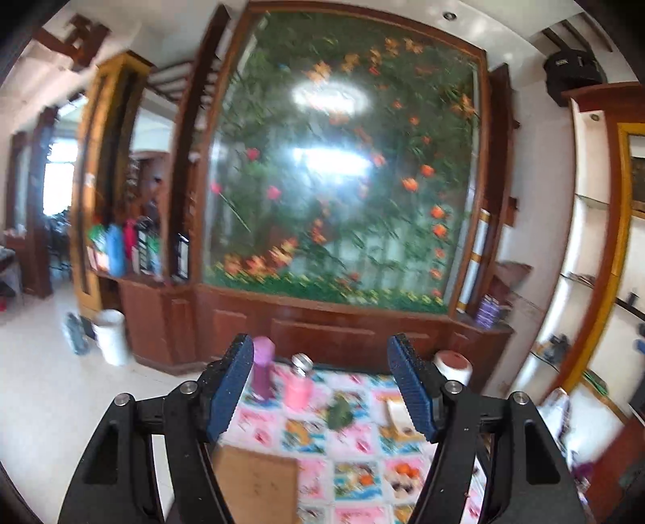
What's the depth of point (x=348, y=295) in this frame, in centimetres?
160.9 cm.
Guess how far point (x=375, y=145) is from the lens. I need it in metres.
1.341 m.
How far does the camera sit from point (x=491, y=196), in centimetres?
148.5 cm.
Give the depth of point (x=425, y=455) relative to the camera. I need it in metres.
0.536 m.
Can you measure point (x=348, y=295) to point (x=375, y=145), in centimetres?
97.0 cm.
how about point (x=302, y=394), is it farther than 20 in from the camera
Yes.
